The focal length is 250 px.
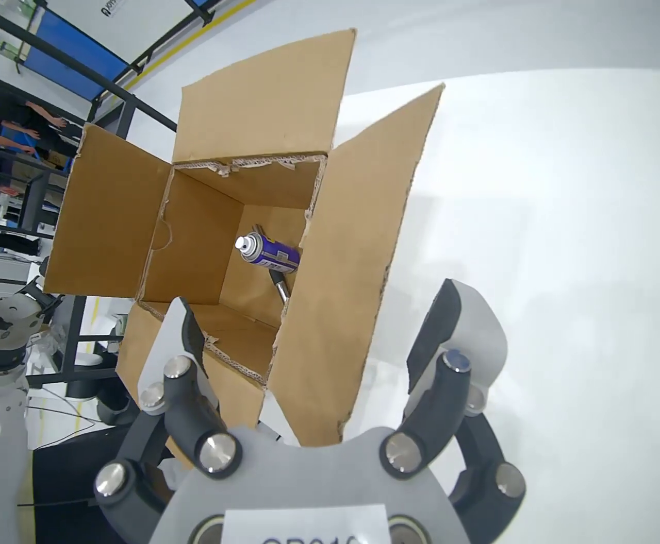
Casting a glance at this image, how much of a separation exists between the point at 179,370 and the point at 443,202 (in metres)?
0.341

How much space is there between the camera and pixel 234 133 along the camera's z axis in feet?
1.018

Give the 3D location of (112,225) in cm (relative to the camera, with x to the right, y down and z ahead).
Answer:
(-31.8, -6.1, 36.8)

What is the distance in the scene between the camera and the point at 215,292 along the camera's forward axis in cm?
50.5

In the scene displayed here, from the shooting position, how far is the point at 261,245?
350 millimetres

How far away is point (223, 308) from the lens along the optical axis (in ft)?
1.555

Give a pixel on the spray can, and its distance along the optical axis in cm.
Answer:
(268, 254), 36.1 cm

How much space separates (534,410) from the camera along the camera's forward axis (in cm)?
24.1

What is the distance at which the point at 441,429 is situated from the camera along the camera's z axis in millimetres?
60

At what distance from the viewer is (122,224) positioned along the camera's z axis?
0.377 metres

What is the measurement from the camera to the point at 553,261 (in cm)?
25.4

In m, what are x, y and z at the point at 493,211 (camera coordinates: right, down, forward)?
(0.206, -0.066, 0.292)

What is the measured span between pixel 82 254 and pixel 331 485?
46.7cm

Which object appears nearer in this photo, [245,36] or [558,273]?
[558,273]

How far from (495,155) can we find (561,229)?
11.6 cm

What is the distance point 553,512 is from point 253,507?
0.356 meters

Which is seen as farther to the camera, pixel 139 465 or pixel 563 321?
pixel 563 321

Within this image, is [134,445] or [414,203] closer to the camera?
[134,445]
